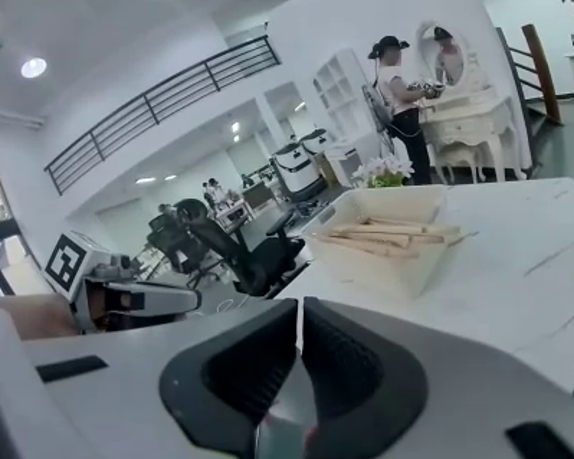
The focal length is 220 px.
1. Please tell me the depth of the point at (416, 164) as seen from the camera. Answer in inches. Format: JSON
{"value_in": 63.5}
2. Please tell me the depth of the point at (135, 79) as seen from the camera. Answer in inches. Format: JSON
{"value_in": 137.2}
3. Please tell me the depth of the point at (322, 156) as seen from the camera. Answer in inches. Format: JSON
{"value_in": 146.2}
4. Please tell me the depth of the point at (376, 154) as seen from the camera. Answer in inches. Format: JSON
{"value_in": 102.8}
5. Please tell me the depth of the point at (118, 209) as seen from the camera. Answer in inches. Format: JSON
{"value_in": 194.7}
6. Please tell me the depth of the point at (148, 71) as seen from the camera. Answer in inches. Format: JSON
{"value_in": 137.6}
